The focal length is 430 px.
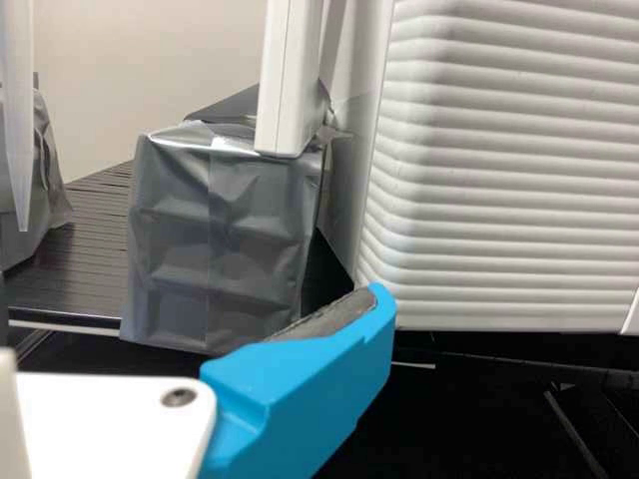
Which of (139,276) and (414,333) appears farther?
(414,333)

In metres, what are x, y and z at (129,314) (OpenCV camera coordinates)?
(-0.097, 0.038, 0.224)

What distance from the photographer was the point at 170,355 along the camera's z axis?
0.852 feet

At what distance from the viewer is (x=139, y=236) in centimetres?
20.8

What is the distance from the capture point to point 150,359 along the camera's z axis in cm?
26.3

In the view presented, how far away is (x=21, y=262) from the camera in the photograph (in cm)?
31.4

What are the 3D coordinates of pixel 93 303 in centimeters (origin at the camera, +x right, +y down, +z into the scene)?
(-13.8, 3.9, 27.0)

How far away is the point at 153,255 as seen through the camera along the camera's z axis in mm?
211

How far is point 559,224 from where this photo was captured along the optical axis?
0.184 metres

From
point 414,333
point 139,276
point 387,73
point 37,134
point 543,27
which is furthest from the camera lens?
point 37,134

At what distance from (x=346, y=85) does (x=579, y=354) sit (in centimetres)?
21.2

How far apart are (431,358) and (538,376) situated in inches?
2.52

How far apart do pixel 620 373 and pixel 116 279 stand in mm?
321

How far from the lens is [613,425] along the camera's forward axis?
38.0 centimetres

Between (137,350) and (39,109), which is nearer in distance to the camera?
(137,350)

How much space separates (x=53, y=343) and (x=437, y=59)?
0.265m

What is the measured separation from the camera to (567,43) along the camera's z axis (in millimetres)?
159

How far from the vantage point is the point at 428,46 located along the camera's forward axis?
6.30 inches

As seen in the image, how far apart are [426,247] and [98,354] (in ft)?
0.700

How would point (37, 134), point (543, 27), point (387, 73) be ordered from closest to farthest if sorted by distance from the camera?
point (543, 27) < point (387, 73) < point (37, 134)

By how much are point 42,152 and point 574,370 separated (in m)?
0.381

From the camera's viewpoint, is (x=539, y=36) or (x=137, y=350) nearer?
(x=539, y=36)

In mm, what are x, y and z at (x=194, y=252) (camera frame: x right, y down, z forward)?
(-60, 6, 209)
